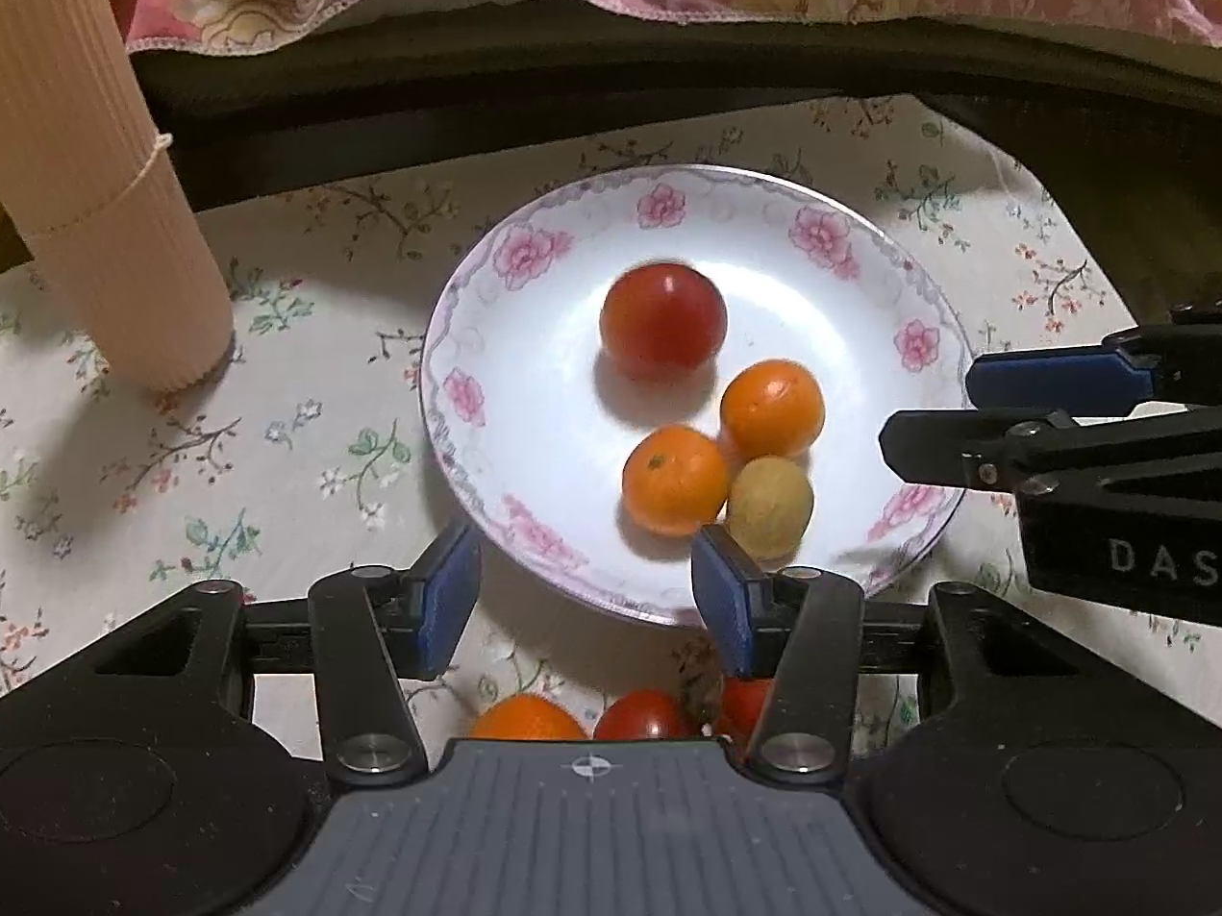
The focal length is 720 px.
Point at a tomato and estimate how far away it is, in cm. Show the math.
Location: (664, 312)
Opposite edges: (600, 321), (727, 321)
Apparent size = 727 - 600 = 127 px
Physical size ≈ 4.1 cm
Distance from the camera = focal length · physical size / apparent size = 720 · 4.1 / 127 = 23.2 cm
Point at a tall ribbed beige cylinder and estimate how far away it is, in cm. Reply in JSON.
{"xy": [167, 312], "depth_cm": 22.3}
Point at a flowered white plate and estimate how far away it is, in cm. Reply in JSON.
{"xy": [531, 416], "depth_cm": 23.8}
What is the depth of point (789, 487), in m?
0.198
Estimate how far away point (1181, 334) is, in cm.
13.4
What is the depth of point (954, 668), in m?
0.068
